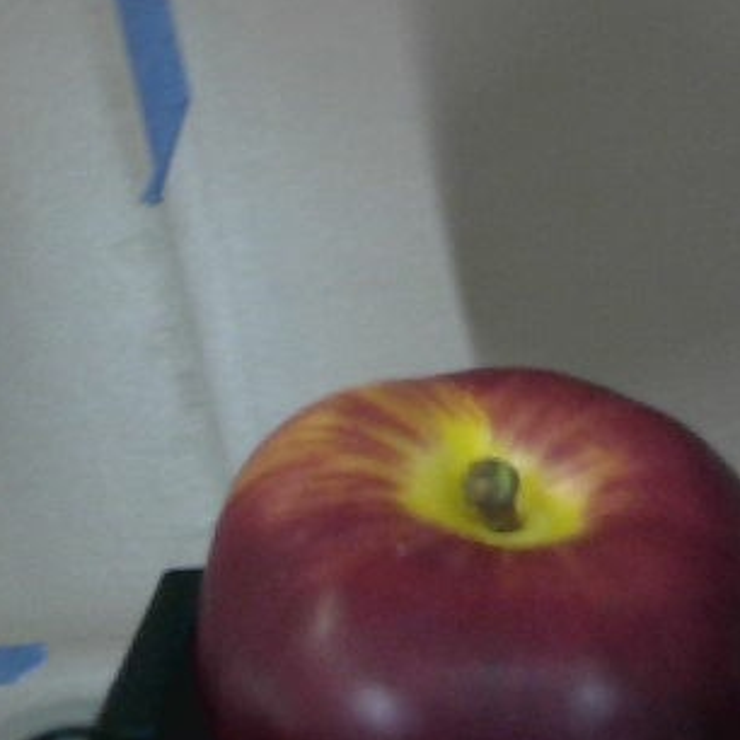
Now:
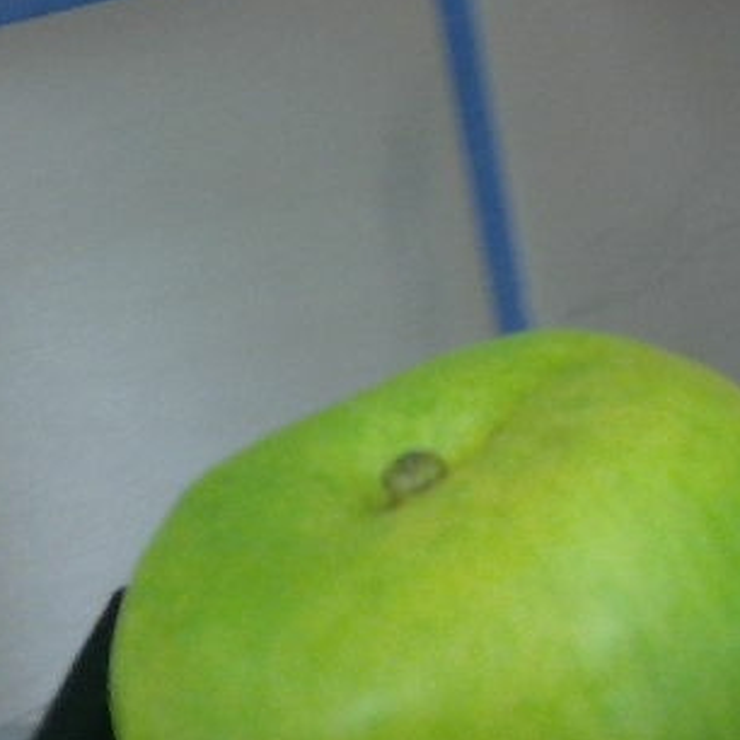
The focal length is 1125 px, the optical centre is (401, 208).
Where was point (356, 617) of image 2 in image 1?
moved
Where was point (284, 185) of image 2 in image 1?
out of view
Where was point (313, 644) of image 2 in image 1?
moved
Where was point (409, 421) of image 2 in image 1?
moved
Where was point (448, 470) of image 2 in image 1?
moved
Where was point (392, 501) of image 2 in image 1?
moved
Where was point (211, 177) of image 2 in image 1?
out of view
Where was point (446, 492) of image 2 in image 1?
moved
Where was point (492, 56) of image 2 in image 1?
out of view
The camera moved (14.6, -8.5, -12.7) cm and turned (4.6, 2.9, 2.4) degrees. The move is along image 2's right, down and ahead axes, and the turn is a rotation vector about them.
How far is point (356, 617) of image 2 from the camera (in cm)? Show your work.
Same point in image 1: it moved, so can't triangulate
Depth by eye ≈ 10.9 cm
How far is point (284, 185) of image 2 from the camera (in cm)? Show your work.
Same point in image 1: out of view, so can't triangulate
Depth by eye ≈ 31.1 cm
